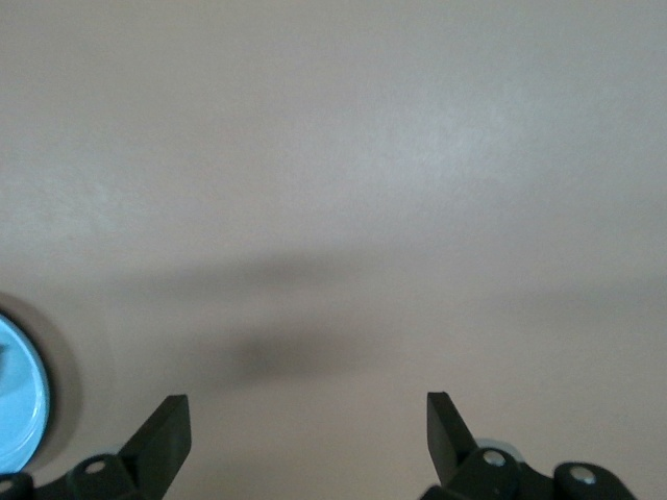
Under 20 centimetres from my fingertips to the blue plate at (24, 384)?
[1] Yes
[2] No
2

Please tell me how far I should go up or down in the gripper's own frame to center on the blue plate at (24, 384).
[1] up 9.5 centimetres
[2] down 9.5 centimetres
2

